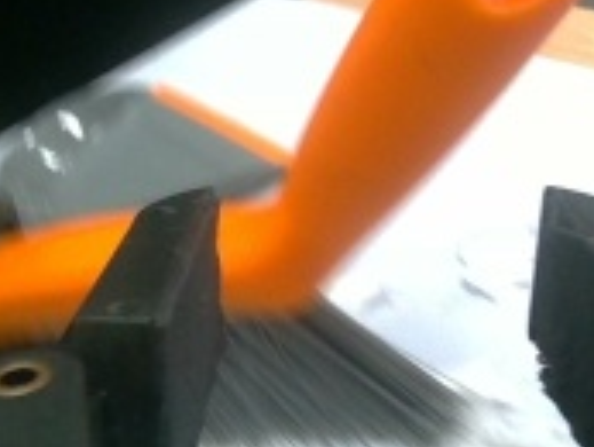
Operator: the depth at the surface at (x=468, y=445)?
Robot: 27.4 centimeters
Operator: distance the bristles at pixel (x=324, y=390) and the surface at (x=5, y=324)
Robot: 15.0 centimeters
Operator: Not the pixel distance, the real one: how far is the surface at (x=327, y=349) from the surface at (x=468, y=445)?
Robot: 7.5 centimeters
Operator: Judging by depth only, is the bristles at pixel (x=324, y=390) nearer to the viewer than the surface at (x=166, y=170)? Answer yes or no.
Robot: Yes
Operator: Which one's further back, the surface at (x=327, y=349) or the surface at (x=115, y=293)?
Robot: The surface at (x=327, y=349)
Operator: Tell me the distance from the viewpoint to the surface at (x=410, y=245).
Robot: 36.6 centimeters
